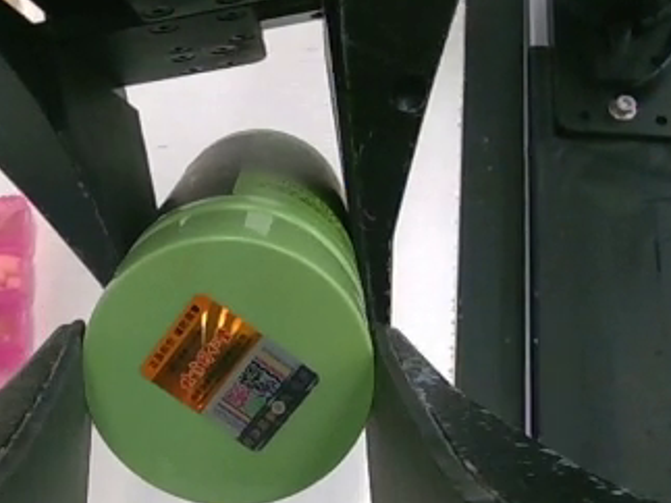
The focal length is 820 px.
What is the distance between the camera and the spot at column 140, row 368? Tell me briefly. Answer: 134 millimeters, roughly.
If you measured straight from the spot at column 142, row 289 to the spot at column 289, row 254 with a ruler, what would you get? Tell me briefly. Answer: Roughly 25 millimeters.
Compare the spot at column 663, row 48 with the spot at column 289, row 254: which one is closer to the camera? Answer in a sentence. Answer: The spot at column 289, row 254 sits closer.
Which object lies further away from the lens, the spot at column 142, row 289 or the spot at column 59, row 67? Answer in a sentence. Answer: The more distant is the spot at column 59, row 67.
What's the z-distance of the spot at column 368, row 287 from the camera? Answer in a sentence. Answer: I'd estimate 195 millimeters.
